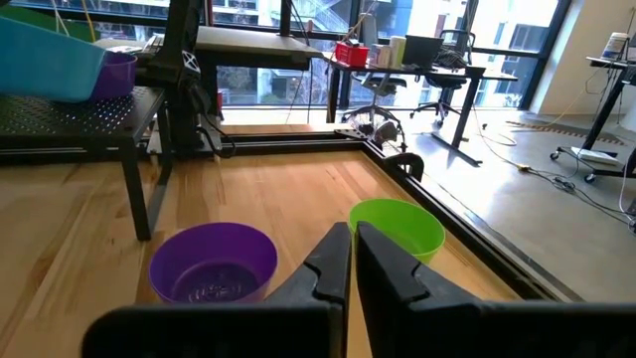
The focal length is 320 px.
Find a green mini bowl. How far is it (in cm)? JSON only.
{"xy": [398, 218], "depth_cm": 44.7}
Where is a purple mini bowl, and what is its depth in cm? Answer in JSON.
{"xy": [213, 265], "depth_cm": 36.0}
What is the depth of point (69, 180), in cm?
48.6
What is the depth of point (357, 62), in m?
2.31
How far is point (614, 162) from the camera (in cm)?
296.6
